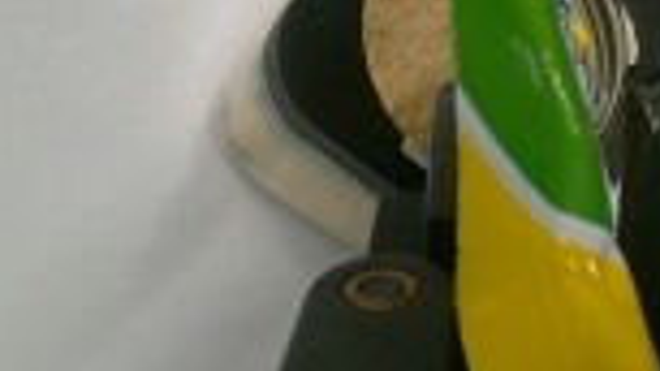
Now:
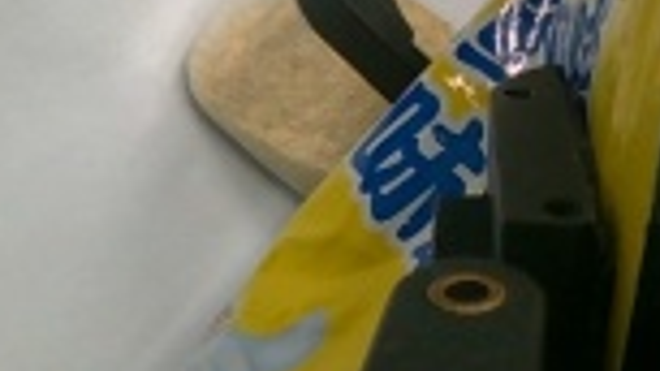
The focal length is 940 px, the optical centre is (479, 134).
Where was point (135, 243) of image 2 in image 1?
[169, 305]
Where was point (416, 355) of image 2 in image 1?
on the gripper
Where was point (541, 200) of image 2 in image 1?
on the gripper
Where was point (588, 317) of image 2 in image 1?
on the gripper
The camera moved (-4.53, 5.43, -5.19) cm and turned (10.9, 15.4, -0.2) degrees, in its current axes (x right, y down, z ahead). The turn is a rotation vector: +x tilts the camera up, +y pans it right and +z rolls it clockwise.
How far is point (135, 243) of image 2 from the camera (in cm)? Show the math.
Match in image 1: (169, 305)
Lens distortion: small
Corrected for the turn = (169, 305) rotated by (-10.9, -15.4, 0.2) degrees = (-180, 539)
Disparity in x = -180 − 135 = -315 px
Pixels from centre = -180 − 479 = -659 px
Depth = (focal length × move right − pixels from centre × move ahead) ÷ disparity = (940 × (-4.53) − (-659) × (-5.19)) ÷ (-315) = (-4258.2 − 3420.21) ÷ (-315) = -7678.41 ÷ (-315) = 24.4 cm
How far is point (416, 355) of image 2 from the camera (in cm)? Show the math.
Match in image 1: it moves with the camera, so can't triangulate
Estimated depth ≈ 6.8 cm
